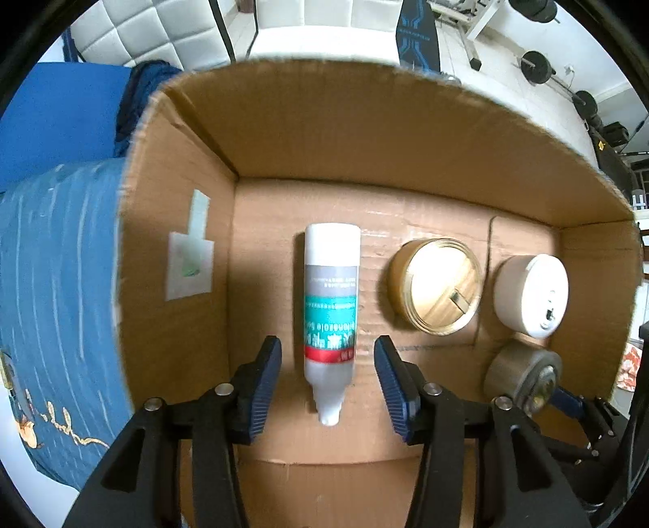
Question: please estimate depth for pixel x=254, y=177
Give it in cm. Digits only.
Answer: 16

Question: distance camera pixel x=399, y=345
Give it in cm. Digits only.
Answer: 18

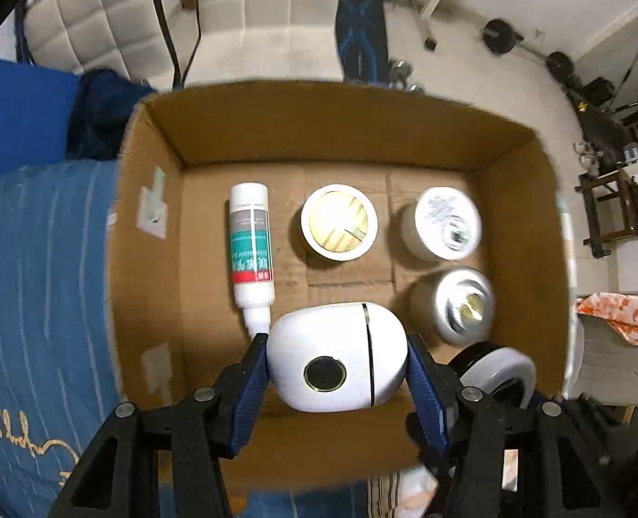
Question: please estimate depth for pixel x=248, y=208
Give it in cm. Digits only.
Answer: 22

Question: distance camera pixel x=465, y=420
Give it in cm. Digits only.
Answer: 6

